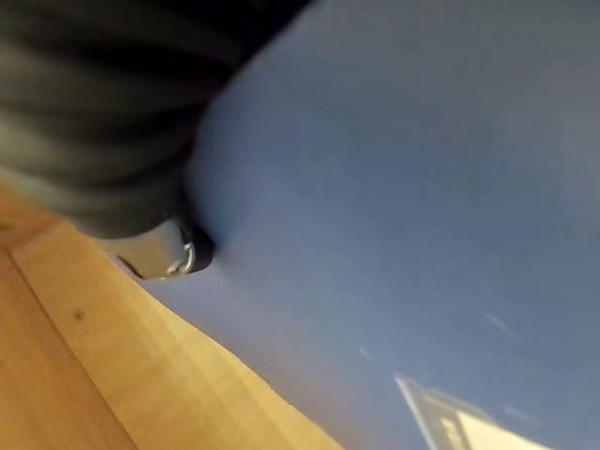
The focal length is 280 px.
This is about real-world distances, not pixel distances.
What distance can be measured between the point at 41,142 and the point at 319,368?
0.321 ft

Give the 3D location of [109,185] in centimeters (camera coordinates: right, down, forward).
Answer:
(-4.5, -1.3, 7.1)

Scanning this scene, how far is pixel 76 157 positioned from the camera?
0.199 feet

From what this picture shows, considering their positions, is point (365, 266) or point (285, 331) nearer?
point (365, 266)

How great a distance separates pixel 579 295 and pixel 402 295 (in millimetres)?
27

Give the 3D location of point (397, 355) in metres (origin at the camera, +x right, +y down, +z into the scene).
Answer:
(0.027, 0.031, 0.074)

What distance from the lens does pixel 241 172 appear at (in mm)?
74

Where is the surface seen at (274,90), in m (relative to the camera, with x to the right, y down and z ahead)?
(-0.004, -0.031, 0.061)

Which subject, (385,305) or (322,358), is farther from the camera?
(322,358)

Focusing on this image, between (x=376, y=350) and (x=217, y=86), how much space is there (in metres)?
0.08

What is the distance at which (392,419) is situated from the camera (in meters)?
0.09

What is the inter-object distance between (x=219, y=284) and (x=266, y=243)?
0.04 m

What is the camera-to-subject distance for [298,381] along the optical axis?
0.12 m

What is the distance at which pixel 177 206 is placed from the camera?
0.08 meters

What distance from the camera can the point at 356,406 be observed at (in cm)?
10.1

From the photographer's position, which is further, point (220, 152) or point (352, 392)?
point (352, 392)

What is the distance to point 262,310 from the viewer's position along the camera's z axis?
0.10 meters

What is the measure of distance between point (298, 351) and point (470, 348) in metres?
0.06

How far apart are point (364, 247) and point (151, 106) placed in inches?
2.19

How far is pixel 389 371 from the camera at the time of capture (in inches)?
3.14

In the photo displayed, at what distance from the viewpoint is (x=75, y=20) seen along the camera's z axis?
3.5cm
